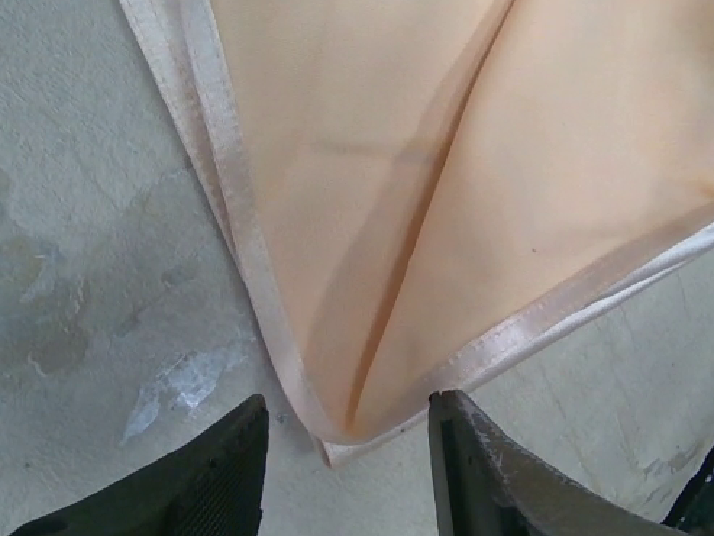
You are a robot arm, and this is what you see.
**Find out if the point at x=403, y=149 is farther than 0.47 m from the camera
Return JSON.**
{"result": false}

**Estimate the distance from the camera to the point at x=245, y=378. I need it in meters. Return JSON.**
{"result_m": 0.185}

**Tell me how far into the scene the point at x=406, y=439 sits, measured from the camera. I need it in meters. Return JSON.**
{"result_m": 0.218}

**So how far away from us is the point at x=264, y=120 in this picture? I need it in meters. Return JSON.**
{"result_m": 0.169}

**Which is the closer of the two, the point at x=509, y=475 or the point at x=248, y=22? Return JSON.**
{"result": "point at x=509, y=475"}

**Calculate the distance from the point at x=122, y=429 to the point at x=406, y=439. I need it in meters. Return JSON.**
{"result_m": 0.095}

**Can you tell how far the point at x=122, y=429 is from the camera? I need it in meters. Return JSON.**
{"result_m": 0.173}

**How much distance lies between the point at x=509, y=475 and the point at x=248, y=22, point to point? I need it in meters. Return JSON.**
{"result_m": 0.126}

